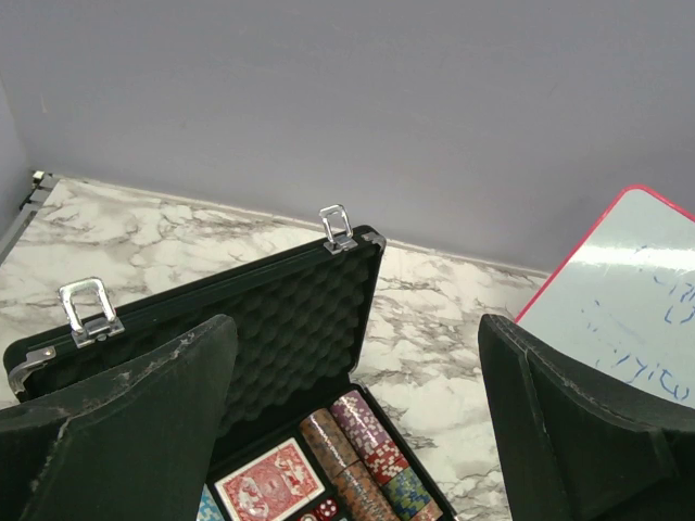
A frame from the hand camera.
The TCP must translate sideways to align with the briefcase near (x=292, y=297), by 7.2 centimeters to the left.
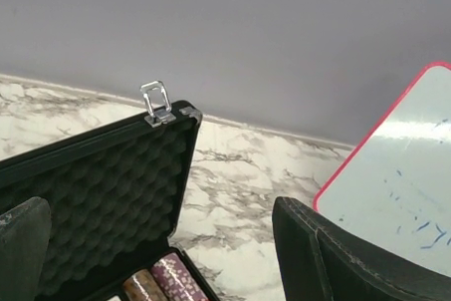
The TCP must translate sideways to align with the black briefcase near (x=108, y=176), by 6.6 centimeters to the left.
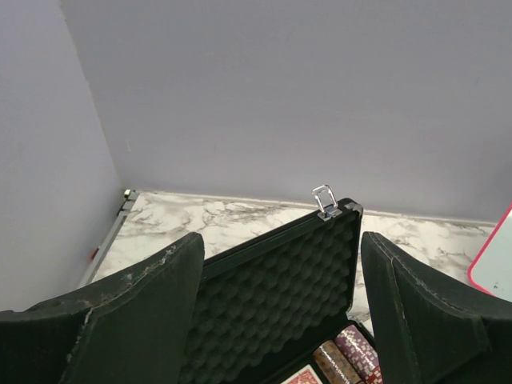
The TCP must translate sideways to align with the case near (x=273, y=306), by 2.7 centimeters to the left.
